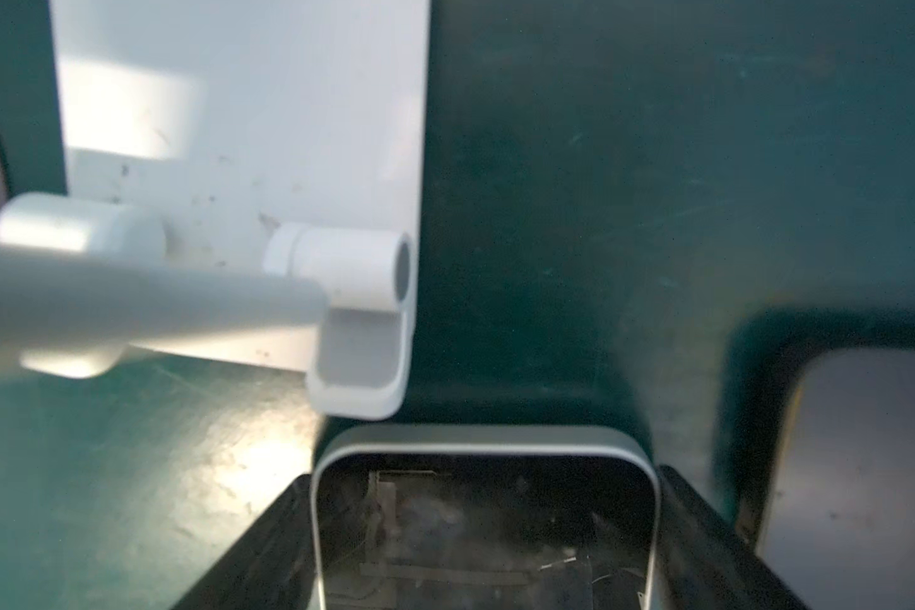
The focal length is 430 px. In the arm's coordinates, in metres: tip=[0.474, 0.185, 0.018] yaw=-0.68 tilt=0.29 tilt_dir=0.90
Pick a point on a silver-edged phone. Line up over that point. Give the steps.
Silver-edged phone: at (482, 558)
Where the gripper would land: (470, 494)
Gap right in the image ≈ 0.002 m
Gap up in the image ≈ -0.006 m
Image right, in the arm's axes = (cos(yaw), sin(yaw)) = (cos(-0.68), sin(-0.68)) = (0.778, -0.629)
Image up, in the arm's axes = (-sin(yaw), cos(yaw)) = (0.629, 0.778)
Move = gap right × image right + gap up × image up = 0.002 × (0.778, -0.629) + (-0.006) × (0.629, 0.778) = (-0.002, -0.006) m
New position = tip + move = (0.474, 0.185) + (-0.002, -0.006) = (0.472, 0.179) m
Length of the move = √((-0.002)² + (-0.006)²) = 0.006 m
Lined up before the move (within 0.02 m)? 0.006 < 0.02, so yes
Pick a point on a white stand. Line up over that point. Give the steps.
White stand: at (247, 99)
Where the gripper would land: (470, 494)
Gap right in the image ≈ -0.041 m
Gap up in the image ≈ 0.078 m
Image right, in the arm's axes = (cos(yaw), sin(yaw)) = (cos(-0.68), sin(-0.68)) = (0.778, -0.629)
Image up, in the arm's axes = (-sin(yaw), cos(yaw)) = (0.629, 0.778)
Move = gap right × image right + gap up × image up = -0.041 × (0.778, -0.629) + 0.078 × (0.629, 0.778) = (0.017, 0.086) m
New position = tip + move = (0.474, 0.185) + (0.017, 0.086) = (0.491, 0.271) m
Length of the move = √(0.017² + 0.086²) = 0.088 m
Lined up before the move (within 0.02 m)? 0.088 ≥ 0.02, so no
